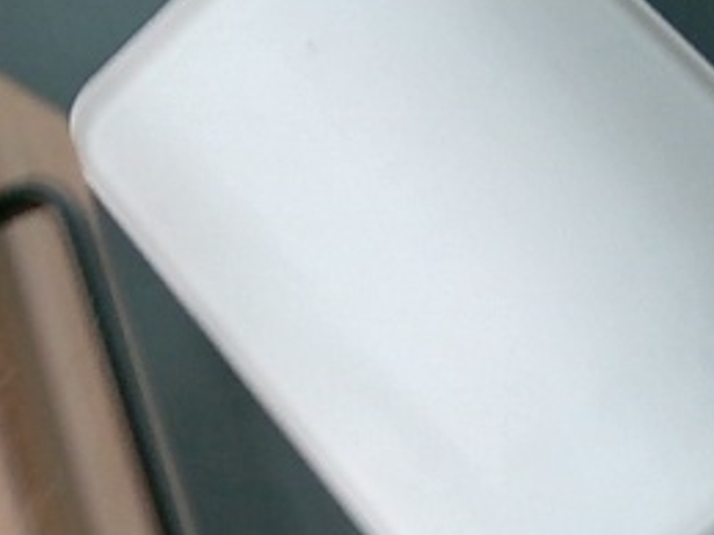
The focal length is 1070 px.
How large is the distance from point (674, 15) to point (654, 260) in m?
0.120

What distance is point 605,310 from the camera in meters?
0.523

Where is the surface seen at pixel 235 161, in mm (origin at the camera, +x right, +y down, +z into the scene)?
(-65, -56, 568)

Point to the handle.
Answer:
(147, 456)

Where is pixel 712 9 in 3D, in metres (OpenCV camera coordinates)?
(0.170, -0.123, 0.529)

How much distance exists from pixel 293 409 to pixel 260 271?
0.244 feet

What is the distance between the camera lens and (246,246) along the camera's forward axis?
1.842 ft

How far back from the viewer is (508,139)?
541 mm

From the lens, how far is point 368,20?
1.842 ft

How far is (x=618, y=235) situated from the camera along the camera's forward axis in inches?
20.67

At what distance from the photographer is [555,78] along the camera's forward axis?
0.539 meters

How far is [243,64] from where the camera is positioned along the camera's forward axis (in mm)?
573

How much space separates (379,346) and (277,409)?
0.063m

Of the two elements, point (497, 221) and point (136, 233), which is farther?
point (136, 233)

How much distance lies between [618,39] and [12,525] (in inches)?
16.22

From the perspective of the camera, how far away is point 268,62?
1.870 ft

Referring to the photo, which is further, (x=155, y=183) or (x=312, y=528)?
(x=155, y=183)
